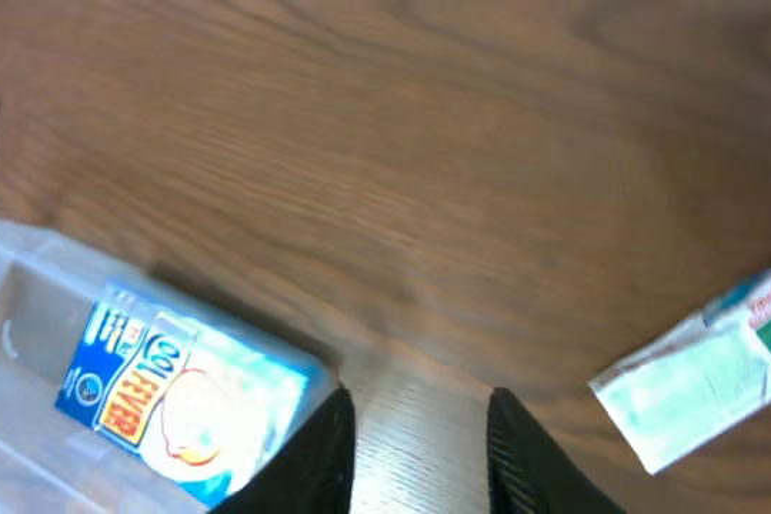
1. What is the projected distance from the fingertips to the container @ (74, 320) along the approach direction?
9.5 inches
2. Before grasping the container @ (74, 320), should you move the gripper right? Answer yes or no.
No
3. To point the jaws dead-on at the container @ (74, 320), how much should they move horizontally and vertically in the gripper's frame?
11.1 inches left; 5.1 inches down
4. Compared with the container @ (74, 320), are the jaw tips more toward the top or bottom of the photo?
Bottom
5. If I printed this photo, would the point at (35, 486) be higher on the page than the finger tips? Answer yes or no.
No
